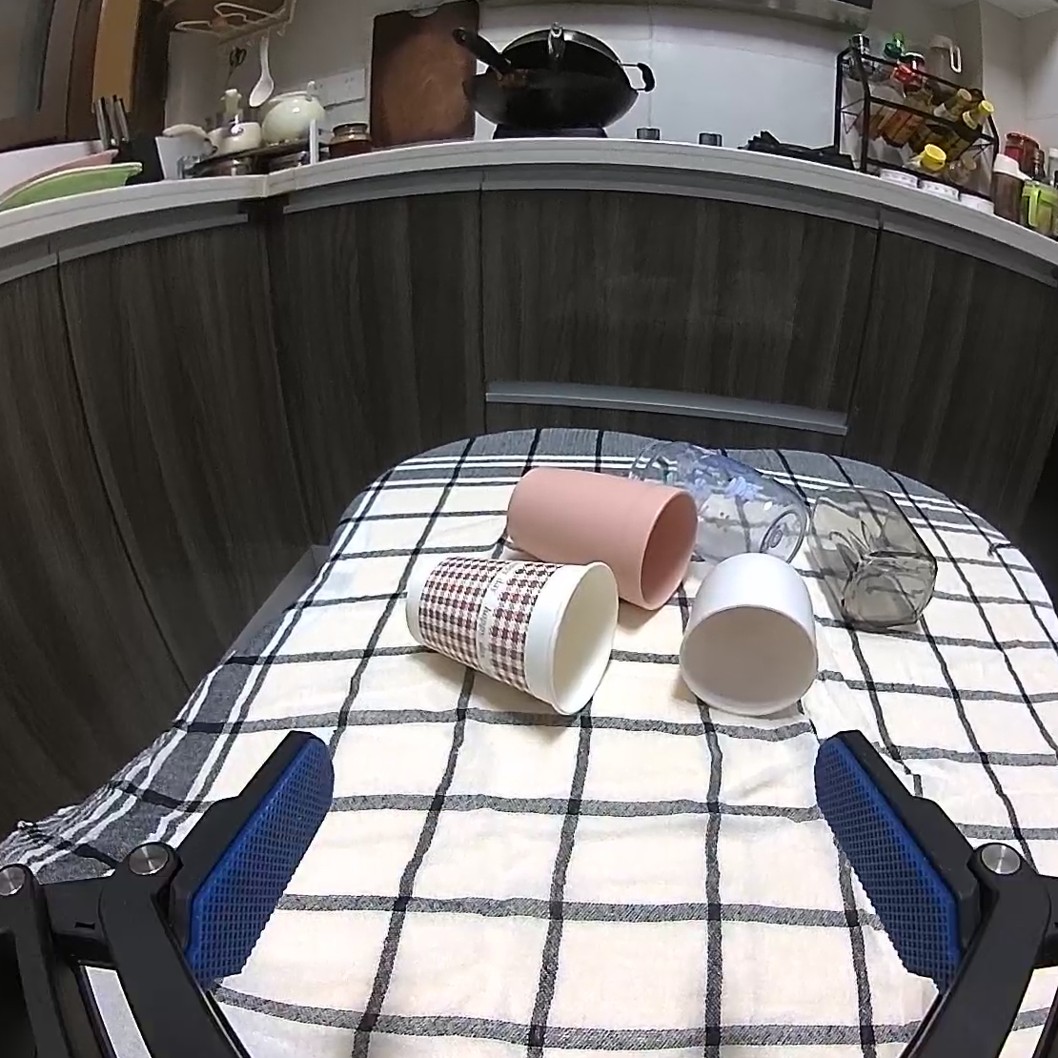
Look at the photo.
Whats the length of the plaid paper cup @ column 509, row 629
4.0 inches.
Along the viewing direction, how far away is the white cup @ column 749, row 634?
10.2 inches.
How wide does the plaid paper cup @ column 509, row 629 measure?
2.2 inches.
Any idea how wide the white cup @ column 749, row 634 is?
2.4 inches.
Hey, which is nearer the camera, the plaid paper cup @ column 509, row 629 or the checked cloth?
The checked cloth.
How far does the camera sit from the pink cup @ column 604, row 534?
12.8 inches.
